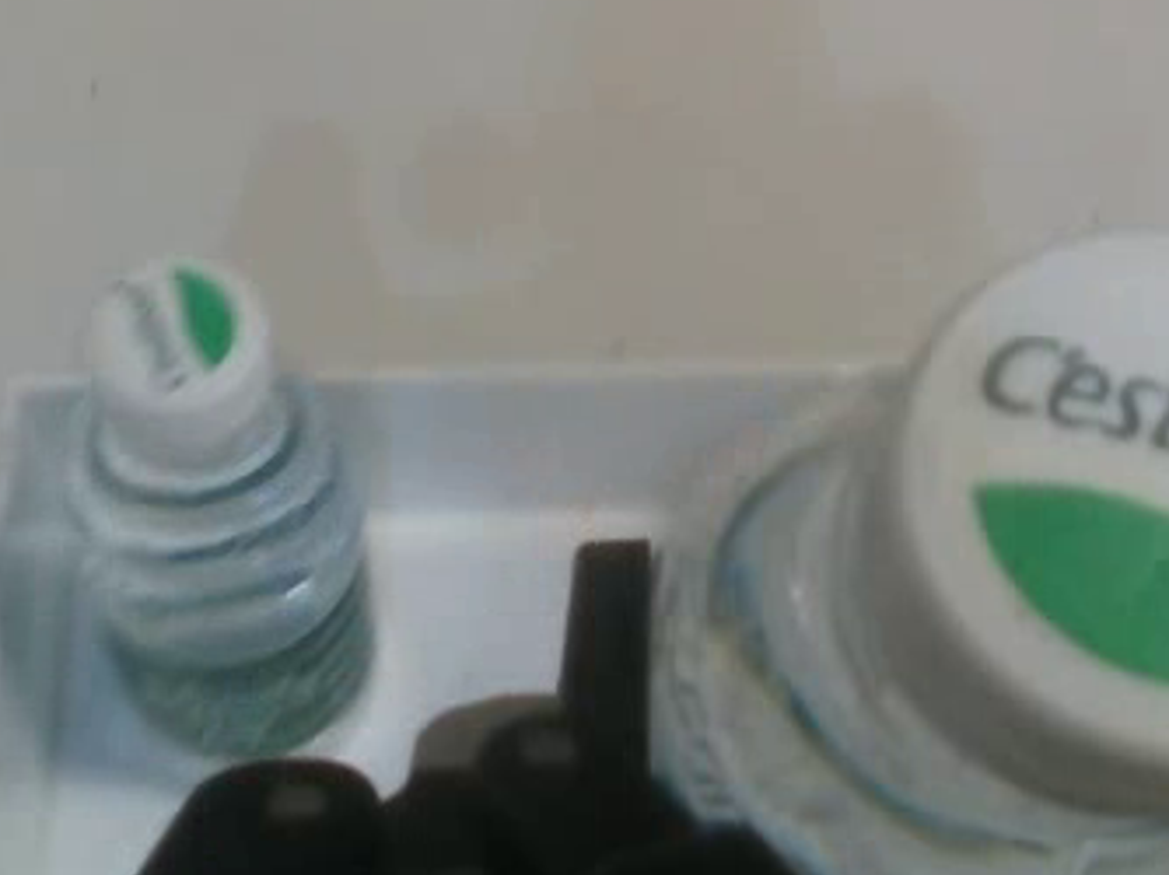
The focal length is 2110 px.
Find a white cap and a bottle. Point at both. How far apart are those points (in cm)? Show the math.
White cap: at (176, 334), depth: about 36.7 cm
Bottle: at (215, 509), depth: about 39.2 cm
Difference in the image plane: about 3.3 cm
Depth difference = 39.2 - 36.7 = 2.5 cm
Total distance = sqrt(difference in the image plane^2 + depth difference^2) = sqrt(3.3^2 + 2.5^2) = 4.1 cm
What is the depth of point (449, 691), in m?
0.53
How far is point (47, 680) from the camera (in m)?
0.52
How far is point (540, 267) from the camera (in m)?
0.60
